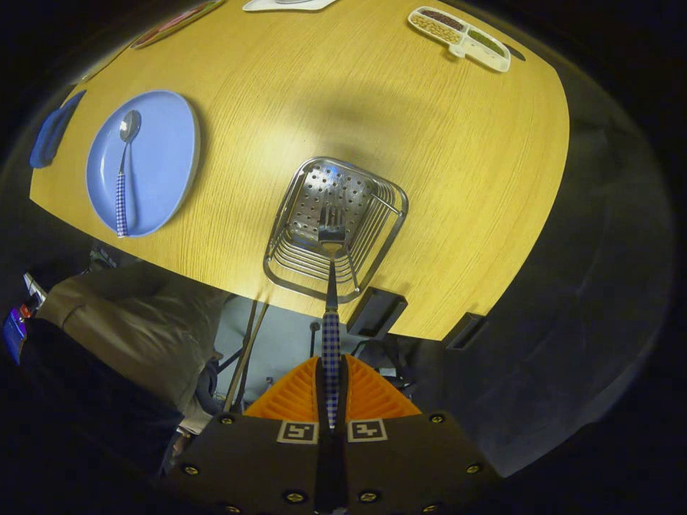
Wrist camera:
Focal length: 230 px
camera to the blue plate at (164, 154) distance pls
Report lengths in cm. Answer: Relative to the camera, the blue plate at (164, 154) sits at a depth of 18.5 cm.
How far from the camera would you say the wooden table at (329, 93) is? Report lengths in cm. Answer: The wooden table at (329, 93) is at a depth of 18.5 cm.
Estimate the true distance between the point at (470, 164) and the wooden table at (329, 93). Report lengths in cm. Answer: The Euclidean distance from the point at (470, 164) to the wooden table at (329, 93) measures 17.9 cm.
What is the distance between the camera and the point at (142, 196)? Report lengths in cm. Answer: The point at (142, 196) appears at a camera distance of 20.1 cm.
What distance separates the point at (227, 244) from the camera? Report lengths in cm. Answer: In this image, the depth of the point at (227, 244) is roughly 25.0 cm.
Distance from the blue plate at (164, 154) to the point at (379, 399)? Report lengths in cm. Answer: A string stretched from the point at (379, 399) to the blue plate at (164, 154) would measure 32.2 cm.
